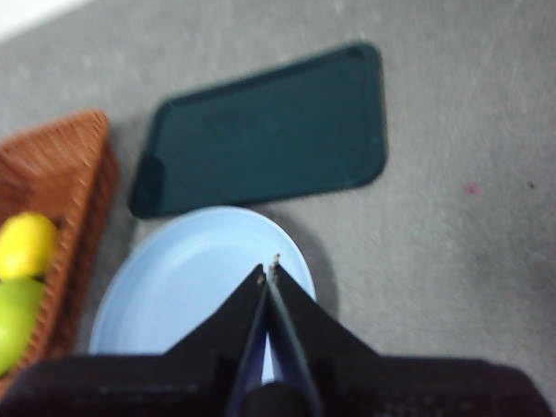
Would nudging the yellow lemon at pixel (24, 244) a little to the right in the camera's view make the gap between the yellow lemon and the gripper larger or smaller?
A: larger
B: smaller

B

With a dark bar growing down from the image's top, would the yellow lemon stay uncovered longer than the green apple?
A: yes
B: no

B

